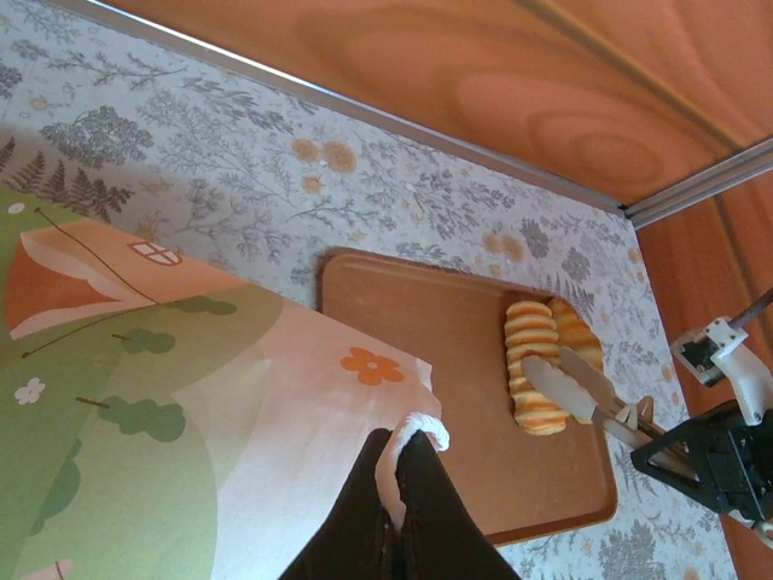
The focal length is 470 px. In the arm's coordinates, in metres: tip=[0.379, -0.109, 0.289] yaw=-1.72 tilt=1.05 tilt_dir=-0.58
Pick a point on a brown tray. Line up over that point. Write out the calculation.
Brown tray: at (524, 486)
Spot straight below the gripper: (202, 482)
Gap right in the picture ≈ 0.359 m
Gap up in the picture ≈ 0.013 m
Picture right, in the arm's axes = (cos(yaw), sin(yaw)) = (cos(-1.72), sin(-1.72)) = (-0.149, -0.989)
Picture up, in the arm's axes = (-sin(yaw), cos(yaw)) = (0.989, -0.149)
Move = gap right × picture right + gap up × picture up = 0.359 × (-0.149, -0.989) + 0.013 × (0.989, -0.149) = (-0.041, -0.357) m
Target = tip + move = (0.379, -0.109) + (-0.041, -0.357) = (0.338, -0.466) m
Distance to move = √((-0.041)² + (-0.357)²) = 0.359 m
Already lined up (within 0.02 m)? 0.359 ≥ 0.02, so no
